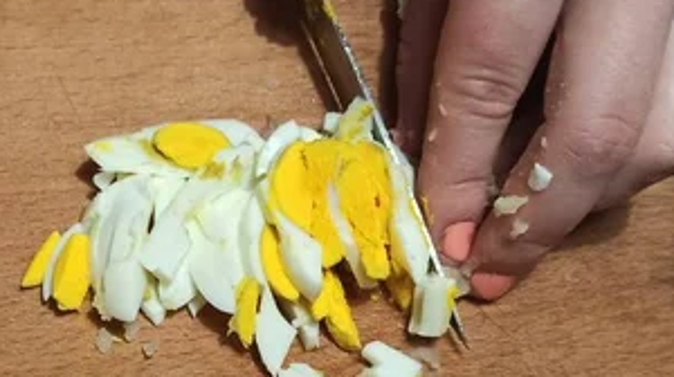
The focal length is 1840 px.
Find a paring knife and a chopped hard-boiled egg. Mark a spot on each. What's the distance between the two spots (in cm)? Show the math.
Paring knife: at (331, 37), depth: about 44.2 cm
Chopped hard-boiled egg: at (254, 245), depth: about 41.4 cm
Difference in the image plane: about 5.4 cm
Depth difference = 44.2 - 41.4 = 2.8 cm
Distance = sqrt(difference in the image plane^2 + depth difference^2) = sqrt(5.4^2 + 2.8^2) = 6.1 cm
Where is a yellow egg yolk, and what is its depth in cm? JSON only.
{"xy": [317, 191], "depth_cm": 41.5}
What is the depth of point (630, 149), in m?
0.40
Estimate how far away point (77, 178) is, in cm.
44.0
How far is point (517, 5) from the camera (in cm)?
39.4
